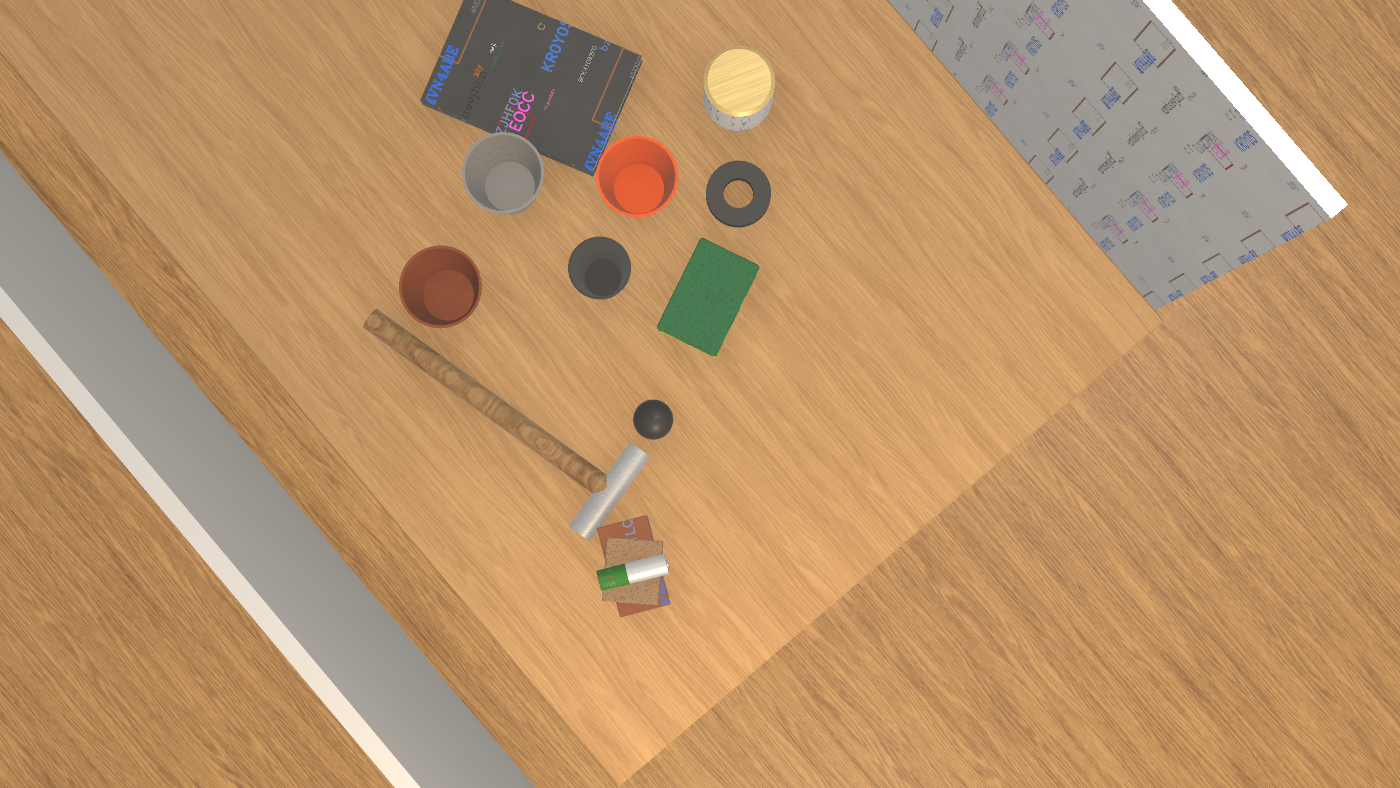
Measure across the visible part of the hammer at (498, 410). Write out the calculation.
Actual size ≈ 32.8 cm
Edges: (368, 317), (619, 498)
Apparent size = √((619 − 368)² + (498 − 317)²) = 309 px
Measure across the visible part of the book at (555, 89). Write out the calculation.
Actual size ≈ 20.0 cm
Edges: (445, 43), (618, 116)
Apparent size = √((618 − 445)² + (116 − 43)²) = 188 px
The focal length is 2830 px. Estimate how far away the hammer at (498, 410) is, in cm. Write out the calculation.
Distance = focal length × actual size / apparent size = 2830 × 32.8 / 309 = 300.4 cm
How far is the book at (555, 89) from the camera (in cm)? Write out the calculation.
Distance = focal length × actual size / apparent size = 2830 × 20.0 / 188 = 301.1 cm
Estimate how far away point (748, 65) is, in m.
2.924
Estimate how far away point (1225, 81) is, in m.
2.644
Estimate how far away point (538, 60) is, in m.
3.003
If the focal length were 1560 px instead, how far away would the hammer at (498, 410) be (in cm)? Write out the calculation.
Distance = focal length × actual size / apparent size = 1560 × 32.8 / 309 = 165.6 cm
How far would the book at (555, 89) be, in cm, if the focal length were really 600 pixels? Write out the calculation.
Distance = focal length × actual size / apparent size = 600 × 20.0 / 188 = 63.8 cm
